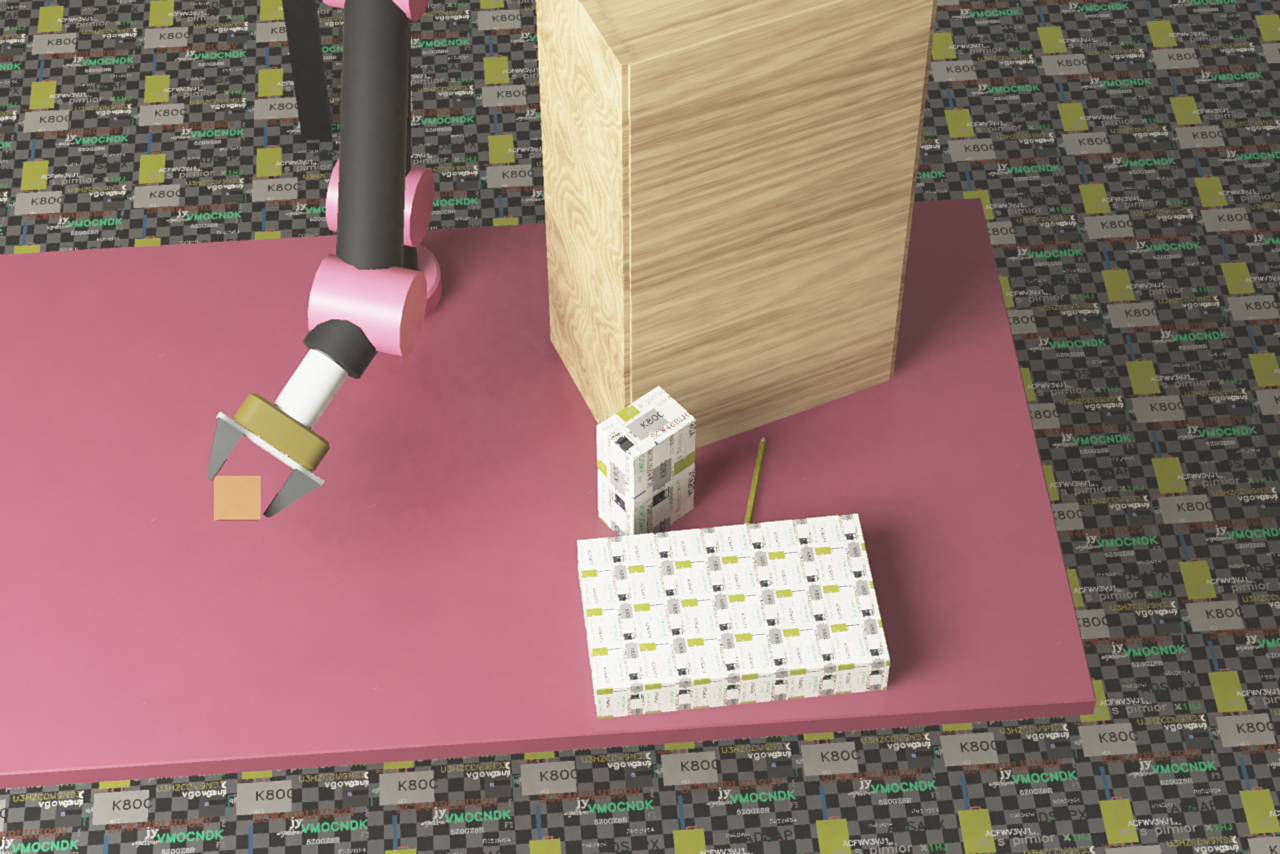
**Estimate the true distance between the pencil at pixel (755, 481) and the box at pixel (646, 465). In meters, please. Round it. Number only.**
0.2

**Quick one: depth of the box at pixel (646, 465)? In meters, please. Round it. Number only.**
2.7

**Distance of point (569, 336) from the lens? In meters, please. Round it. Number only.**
2.9

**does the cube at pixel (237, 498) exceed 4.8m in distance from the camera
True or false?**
False

